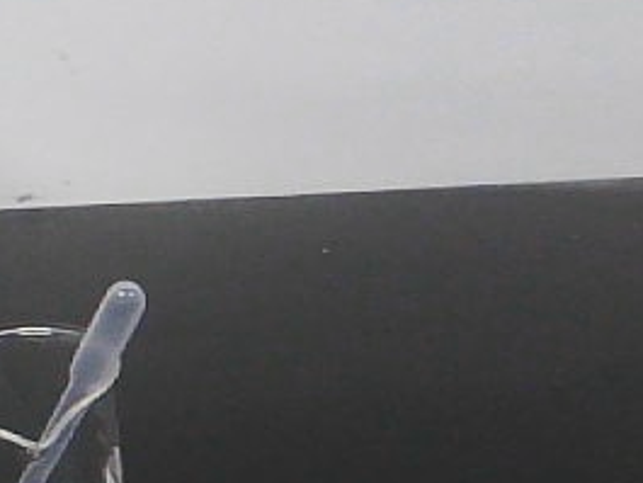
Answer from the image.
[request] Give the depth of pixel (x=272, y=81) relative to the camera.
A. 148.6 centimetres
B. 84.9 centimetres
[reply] B
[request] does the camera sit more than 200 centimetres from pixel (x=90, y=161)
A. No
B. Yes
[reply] A
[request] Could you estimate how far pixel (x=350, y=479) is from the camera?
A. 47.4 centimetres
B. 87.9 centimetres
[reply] A
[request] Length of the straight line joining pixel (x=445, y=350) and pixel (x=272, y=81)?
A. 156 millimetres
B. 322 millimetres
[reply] B
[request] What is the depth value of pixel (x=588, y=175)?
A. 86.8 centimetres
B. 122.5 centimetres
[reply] A
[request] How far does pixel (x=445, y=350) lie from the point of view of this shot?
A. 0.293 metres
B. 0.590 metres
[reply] B
